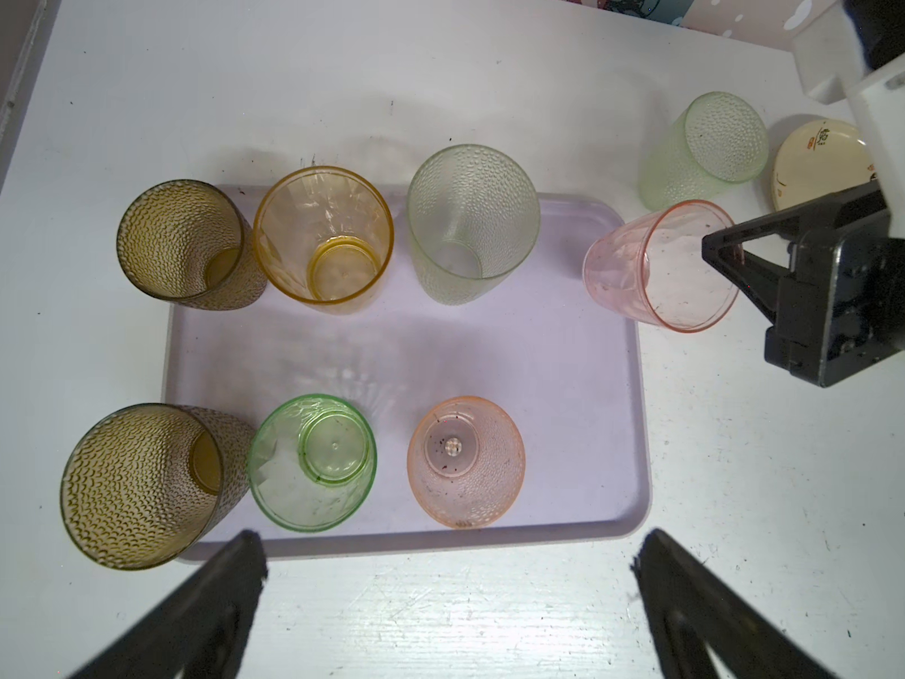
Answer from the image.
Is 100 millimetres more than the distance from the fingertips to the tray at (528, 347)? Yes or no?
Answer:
no
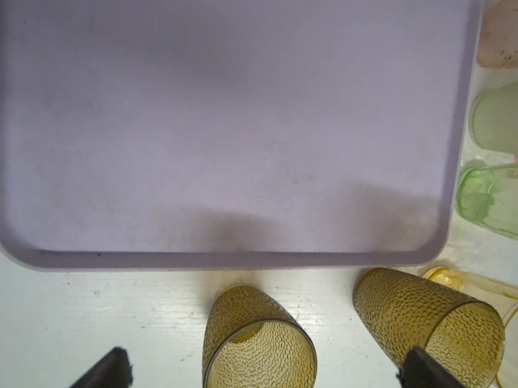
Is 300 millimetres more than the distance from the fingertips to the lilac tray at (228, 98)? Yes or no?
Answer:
yes
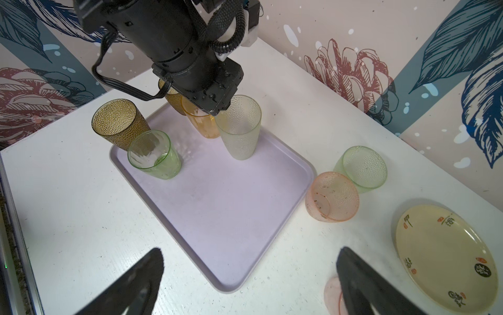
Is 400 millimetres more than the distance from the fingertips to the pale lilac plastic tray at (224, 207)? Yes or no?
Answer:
yes
